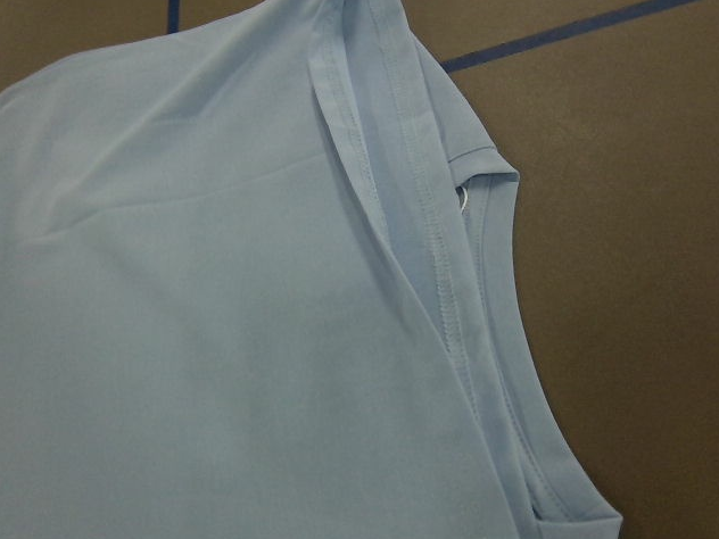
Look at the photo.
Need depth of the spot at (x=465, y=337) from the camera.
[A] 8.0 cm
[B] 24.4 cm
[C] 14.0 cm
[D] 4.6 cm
[B] 24.4 cm
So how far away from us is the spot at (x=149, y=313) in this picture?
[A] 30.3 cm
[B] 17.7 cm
[A] 30.3 cm
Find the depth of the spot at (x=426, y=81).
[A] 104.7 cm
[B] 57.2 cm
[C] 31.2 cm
[C] 31.2 cm
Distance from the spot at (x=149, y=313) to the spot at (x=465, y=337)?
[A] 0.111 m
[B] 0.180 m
[B] 0.180 m
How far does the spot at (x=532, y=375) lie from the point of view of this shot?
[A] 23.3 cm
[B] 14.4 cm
[A] 23.3 cm
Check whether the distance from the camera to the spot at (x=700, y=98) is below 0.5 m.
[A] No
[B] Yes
[B] Yes
